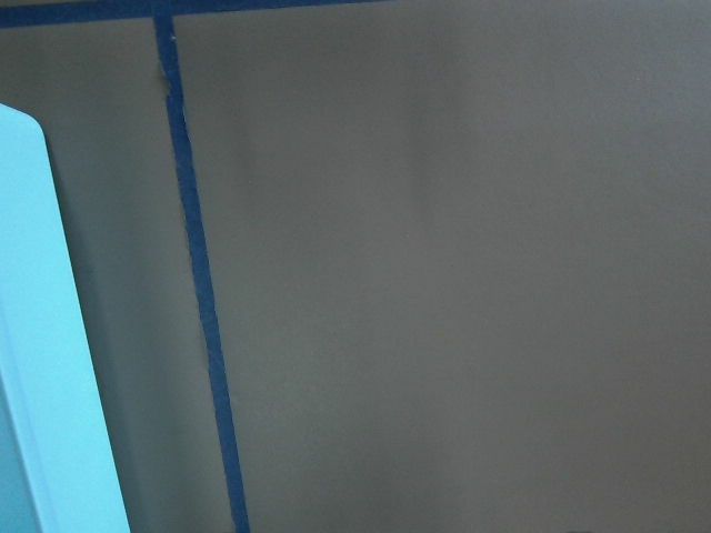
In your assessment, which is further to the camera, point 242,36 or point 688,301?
point 688,301

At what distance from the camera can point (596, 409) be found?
0.348 meters

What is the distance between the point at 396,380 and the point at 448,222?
10.5 centimetres

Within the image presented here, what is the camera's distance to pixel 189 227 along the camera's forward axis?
0.296m

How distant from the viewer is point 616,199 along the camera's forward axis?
32.3 centimetres

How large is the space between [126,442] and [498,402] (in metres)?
0.236

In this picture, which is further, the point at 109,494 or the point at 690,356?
the point at 690,356

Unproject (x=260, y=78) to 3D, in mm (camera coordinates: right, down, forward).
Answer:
(-54, -104, 286)

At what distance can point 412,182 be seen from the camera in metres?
0.306

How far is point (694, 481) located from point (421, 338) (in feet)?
0.768

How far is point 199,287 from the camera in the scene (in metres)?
0.302

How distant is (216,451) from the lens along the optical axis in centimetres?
32.1

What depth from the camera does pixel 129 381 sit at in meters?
0.307

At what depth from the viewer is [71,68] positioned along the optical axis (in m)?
0.274

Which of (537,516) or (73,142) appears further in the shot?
(537,516)

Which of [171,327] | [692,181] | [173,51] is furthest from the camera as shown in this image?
[692,181]

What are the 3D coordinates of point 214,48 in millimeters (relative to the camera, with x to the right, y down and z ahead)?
(-78, -119, 281)

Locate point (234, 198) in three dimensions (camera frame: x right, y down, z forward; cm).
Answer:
(-7.0, -3.8, 29.6)

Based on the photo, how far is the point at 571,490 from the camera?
35.6 centimetres

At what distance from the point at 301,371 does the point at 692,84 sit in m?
0.300

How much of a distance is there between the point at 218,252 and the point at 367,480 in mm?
176

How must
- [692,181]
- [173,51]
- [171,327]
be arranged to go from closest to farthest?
1. [173,51]
2. [171,327]
3. [692,181]

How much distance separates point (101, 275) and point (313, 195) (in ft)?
0.426
